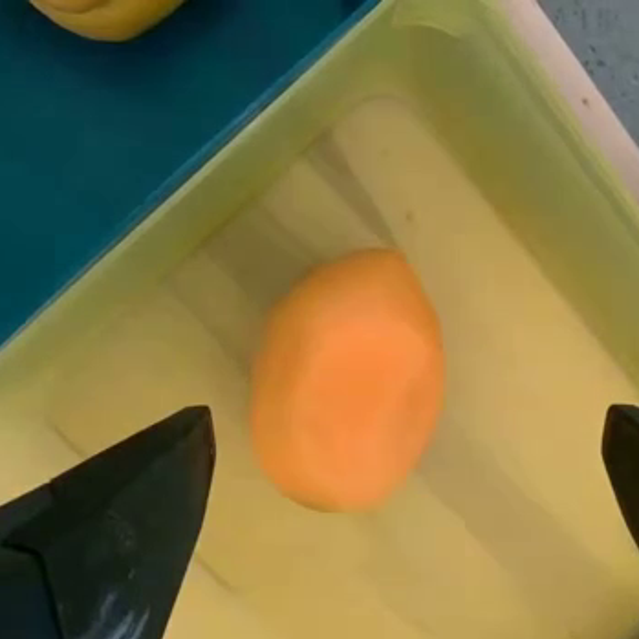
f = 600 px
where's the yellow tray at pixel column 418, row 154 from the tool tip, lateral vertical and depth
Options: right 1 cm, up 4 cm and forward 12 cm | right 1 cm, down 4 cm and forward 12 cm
right 1 cm, up 4 cm and forward 12 cm
